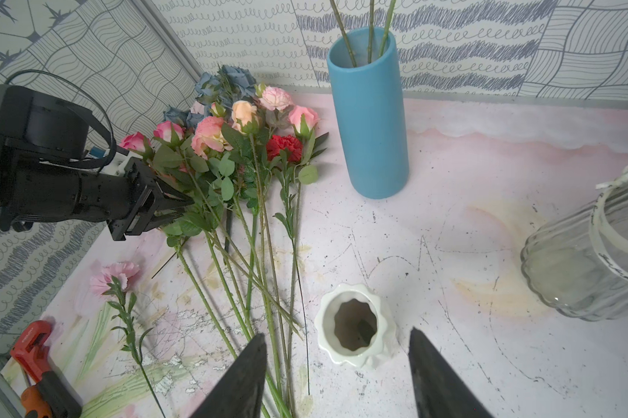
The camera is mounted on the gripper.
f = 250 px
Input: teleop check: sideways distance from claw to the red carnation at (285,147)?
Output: left 3.6 inches
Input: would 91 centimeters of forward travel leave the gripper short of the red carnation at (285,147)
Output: nope
